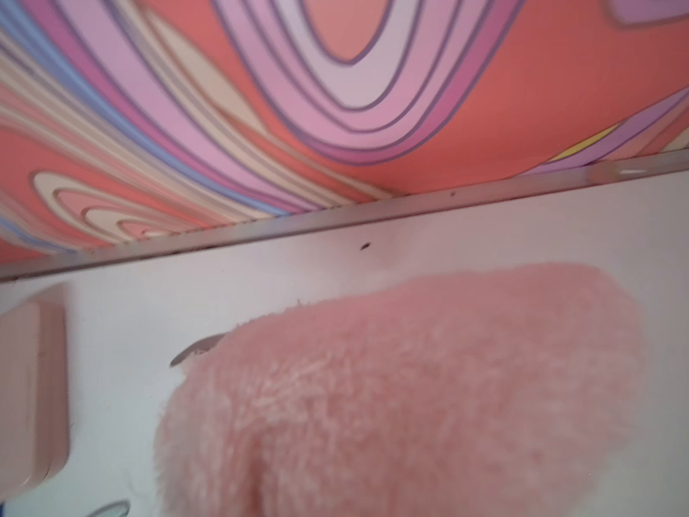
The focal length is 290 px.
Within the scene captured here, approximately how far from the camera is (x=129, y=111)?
206 millimetres

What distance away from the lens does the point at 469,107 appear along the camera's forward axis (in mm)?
244

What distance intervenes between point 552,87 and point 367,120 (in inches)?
5.59

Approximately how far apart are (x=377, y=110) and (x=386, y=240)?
0.110 m

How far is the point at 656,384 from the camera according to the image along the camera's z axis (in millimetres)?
229

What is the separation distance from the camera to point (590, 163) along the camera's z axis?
1.037 feet

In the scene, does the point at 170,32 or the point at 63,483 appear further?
the point at 63,483

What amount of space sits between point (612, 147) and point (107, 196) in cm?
50.1

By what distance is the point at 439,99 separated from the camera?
0.235 metres

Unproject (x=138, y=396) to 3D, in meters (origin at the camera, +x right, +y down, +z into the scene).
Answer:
(-0.197, 0.123, 0.258)

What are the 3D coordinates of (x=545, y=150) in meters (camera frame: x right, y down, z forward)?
(0.189, -0.096, 0.295)

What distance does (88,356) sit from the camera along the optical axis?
0.278 metres

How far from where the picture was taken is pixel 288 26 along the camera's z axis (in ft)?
0.582

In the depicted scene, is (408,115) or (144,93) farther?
(408,115)

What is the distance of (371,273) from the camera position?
0.281 m

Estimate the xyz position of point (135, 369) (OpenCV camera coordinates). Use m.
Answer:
(-0.208, 0.103, 0.268)

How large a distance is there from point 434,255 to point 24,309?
0.424m

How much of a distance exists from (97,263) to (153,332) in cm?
13.9

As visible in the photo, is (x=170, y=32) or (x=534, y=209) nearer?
(x=170, y=32)

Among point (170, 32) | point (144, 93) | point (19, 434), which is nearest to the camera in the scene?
point (170, 32)

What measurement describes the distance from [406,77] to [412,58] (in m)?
0.012

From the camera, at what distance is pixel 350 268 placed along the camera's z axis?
285mm

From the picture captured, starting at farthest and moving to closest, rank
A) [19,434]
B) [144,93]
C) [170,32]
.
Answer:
[19,434] → [144,93] → [170,32]
